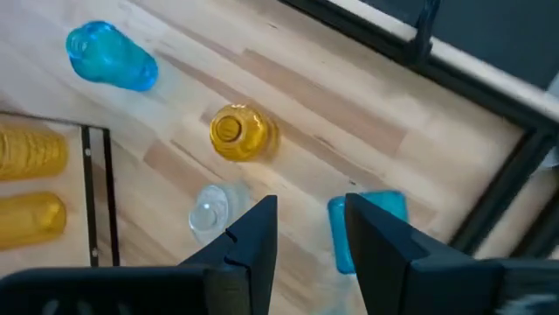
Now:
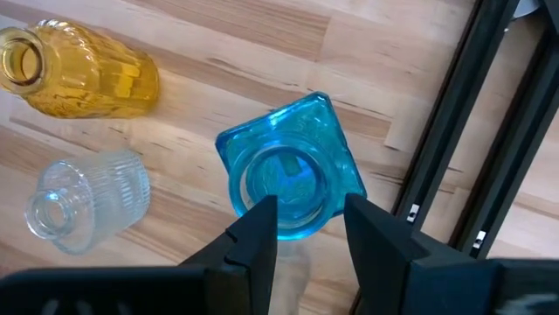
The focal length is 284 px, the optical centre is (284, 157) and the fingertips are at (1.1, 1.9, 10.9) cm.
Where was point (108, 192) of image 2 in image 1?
[234, 210]
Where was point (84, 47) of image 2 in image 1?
[259, 124]
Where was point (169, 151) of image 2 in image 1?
[270, 191]
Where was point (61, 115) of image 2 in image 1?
[228, 158]
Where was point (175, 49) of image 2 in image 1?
[296, 124]
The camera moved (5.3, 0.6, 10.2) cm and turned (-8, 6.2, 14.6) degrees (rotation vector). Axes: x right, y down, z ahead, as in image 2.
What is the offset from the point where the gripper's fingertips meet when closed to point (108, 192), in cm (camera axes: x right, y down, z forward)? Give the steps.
Same point in image 1: (234, 210)
Lens distortion: small
Corrected for the turn = (234, 210) rotated by (8, -6.2, -14.6) degrees = (213, 186)
Disparity in x = 213 − 108 = 105 px
Pixels from centre = 213 − 284 = -71 px
Depth = (focal length × move right − pixels from centre × move ahead) ÷ disparity = (284 × 5.3 − (-71) × 10.2) ÷ 105 = (1505.2 − (-724.2)) ÷ 105 = 2229.4 ÷ 105 = 21.2 cm
Right of the camera ≈ -13.3 cm
Down from the camera ≈ 2.6 cm
Offset = (right, down, depth) − fingertips = (-13.3, 2.6, 21.2) − (1.1, 1.9, 10.9) = (-14.4, 0.7, 10.3) cm
If I closed now, would that point be between the fingertips? no
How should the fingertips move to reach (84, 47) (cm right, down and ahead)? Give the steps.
Same point in image 1: (259, 124)
Lens distortion: small
Corrected for the turn = (259, 124) rotated by (8, -6.2, -14.6) degrees = (214, 94)
Disparity in x = 214 − 84 = 130 px
Pixels from centre = 214 − 284 = -70 px
Depth = (focal length × move right − pixels from centre × move ahead) ÷ disparity = (284 × 5.3 − (-70) × 10.2) ÷ 130 = (1505.2 − (-714)) ÷ 130 = 2219.2 ÷ 130 = 17.1 cm
Right of the camera ≈ -12.3 cm
Down from the camera ≈ -6.7 cm
Offset = (right, down, depth) − fingertips = (-12.3, -6.7, 17.1) − (1.1, 1.9, 10.9) = (-13.4, -8.6, 6.2) cm
If I closed now, would that point be between the fingertips? no
